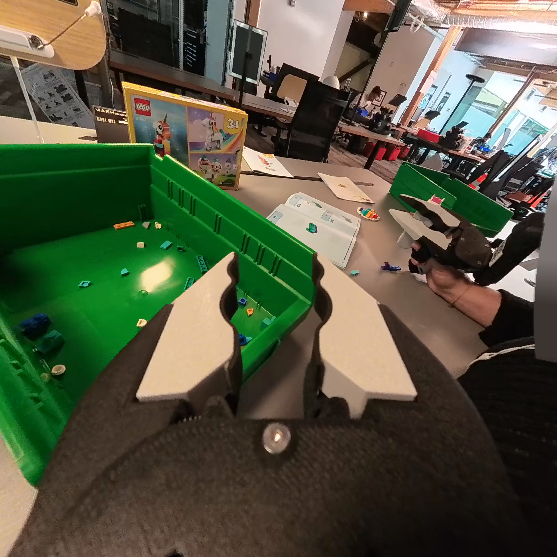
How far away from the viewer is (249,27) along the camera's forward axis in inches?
65.32

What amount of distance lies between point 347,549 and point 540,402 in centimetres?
25.7

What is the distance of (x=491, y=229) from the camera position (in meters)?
0.69

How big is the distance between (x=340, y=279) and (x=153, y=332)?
7.9 cm

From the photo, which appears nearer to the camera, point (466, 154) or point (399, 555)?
point (399, 555)

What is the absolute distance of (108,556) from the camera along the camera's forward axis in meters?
0.04

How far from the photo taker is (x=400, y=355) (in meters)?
0.07

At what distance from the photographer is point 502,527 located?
0.04 metres

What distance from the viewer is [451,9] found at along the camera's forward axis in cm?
491.3

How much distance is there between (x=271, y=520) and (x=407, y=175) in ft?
2.97

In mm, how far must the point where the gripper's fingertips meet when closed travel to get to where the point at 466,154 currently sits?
5067

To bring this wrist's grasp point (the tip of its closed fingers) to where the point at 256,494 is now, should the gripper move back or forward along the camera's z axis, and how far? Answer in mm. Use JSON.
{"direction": "back", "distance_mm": 110}

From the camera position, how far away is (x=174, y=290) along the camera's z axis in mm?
271

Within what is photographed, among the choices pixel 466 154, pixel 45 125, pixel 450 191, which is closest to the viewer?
pixel 45 125

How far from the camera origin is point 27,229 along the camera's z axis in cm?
25.2

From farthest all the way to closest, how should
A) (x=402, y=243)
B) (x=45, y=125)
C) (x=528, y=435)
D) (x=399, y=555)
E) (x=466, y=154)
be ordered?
(x=466, y=154) → (x=45, y=125) → (x=402, y=243) → (x=528, y=435) → (x=399, y=555)

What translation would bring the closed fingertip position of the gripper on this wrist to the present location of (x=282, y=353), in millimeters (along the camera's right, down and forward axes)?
(5, 96, 101)

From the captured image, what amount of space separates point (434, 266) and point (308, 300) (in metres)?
0.28

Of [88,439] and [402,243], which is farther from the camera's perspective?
[402,243]

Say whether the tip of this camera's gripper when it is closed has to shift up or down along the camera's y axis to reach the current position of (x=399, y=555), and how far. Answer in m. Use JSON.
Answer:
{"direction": "down", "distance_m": 0.059}

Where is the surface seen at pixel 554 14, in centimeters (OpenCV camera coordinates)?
(458.4, -438.7, 388.1)

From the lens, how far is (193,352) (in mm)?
73

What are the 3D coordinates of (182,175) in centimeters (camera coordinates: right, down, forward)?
(-11.9, -12.7, 28.8)

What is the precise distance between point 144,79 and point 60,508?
125.09 inches

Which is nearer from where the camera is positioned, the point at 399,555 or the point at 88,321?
the point at 399,555

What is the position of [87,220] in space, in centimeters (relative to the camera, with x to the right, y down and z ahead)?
(-23.9, -7.2, 29.3)

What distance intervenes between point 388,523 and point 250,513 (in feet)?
0.08
